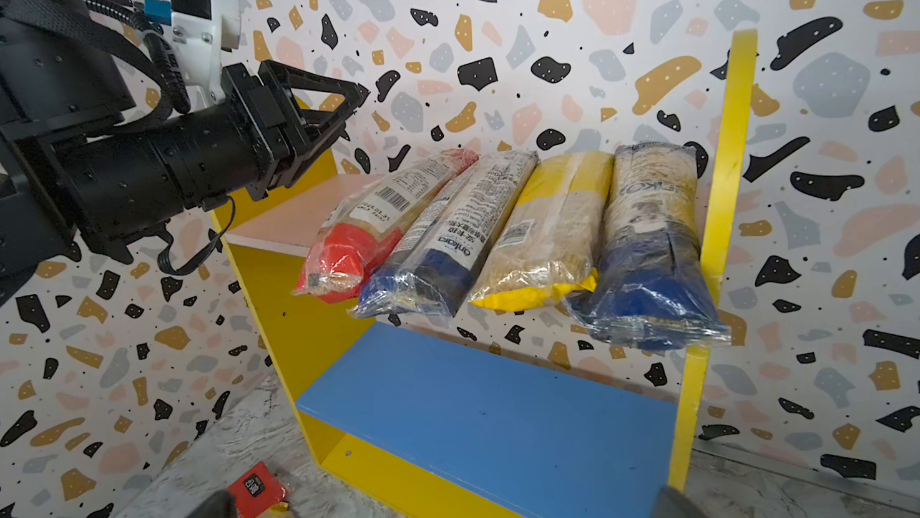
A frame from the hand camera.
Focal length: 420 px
[request] If you removed whichever of the red-ended pack seen at (361, 234) or the yellow-ended pack seen at (539, 265) is further right in the image, which would remain?
A) the yellow-ended pack B) the red-ended pack
[reply] B
[request] If the gripper must move away from the yellow-ended pack seen at (539, 265), should it shift right or left in this view?
A) left B) right
[reply] A
